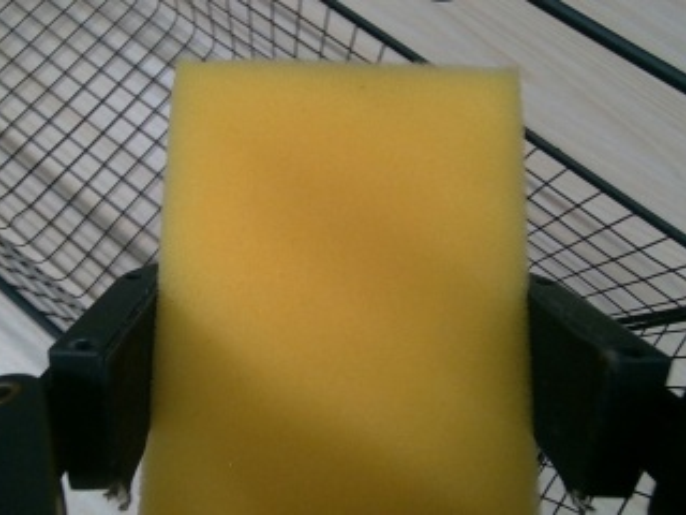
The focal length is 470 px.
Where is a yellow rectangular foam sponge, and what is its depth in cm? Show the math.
Location: (341, 290)
Edge pixels: (159, 288), (526, 288)
Size in the image = 526 - 159 = 367 px
True size: about 6.5 cm
Distance from the camera = focal length * true size / size in the image = 470 * 6.5 / 367 = 8.3 cm
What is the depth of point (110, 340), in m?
0.066
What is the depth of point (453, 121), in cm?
8.5
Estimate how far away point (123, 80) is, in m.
0.242
